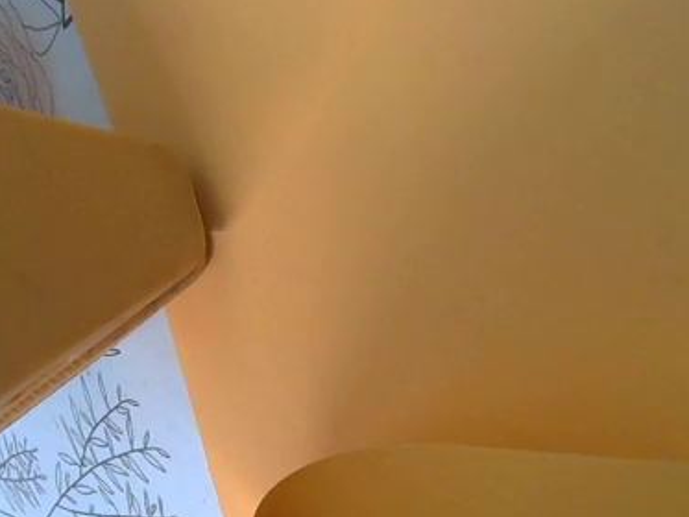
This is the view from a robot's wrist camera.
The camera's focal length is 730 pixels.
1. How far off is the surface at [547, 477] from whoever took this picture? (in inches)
2.6 in.
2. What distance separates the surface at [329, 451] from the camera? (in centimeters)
9.5 cm.
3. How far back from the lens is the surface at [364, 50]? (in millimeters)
78 mm.
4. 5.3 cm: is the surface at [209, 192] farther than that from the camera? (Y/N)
Y.
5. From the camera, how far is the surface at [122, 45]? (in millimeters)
101 mm.
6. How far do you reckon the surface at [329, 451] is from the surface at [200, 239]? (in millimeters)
33 mm.
